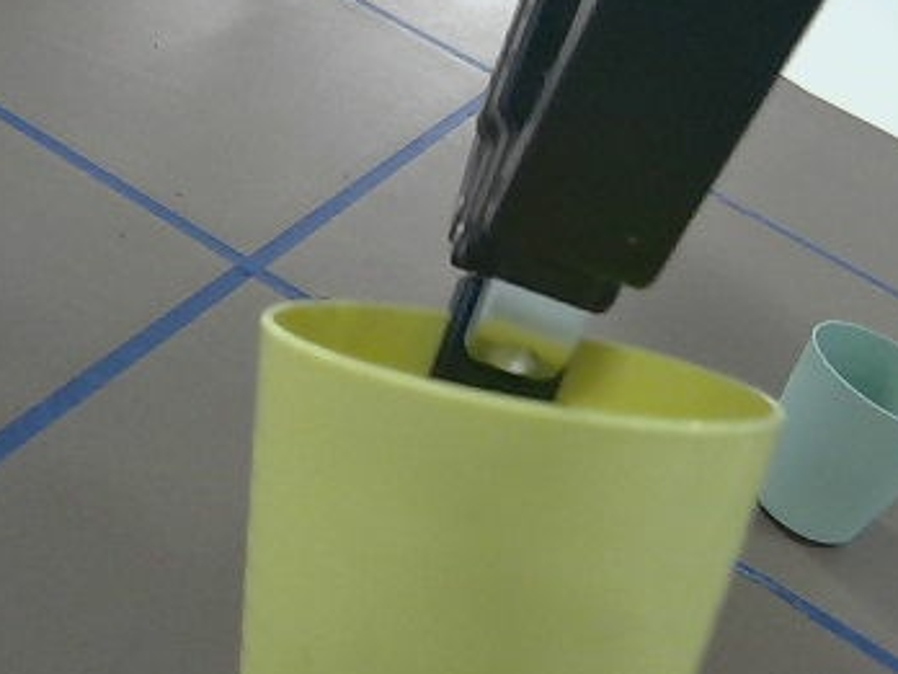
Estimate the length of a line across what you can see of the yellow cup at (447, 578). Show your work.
Physical span ~ 6.6 cm
Edge pixels: (249, 566), (720, 596)
Span in the image = sqrt((720 - 249)**2 + (596 - 566)**2) = 472 px
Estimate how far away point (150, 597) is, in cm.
39.7
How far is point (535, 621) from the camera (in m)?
0.151
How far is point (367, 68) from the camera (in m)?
0.844
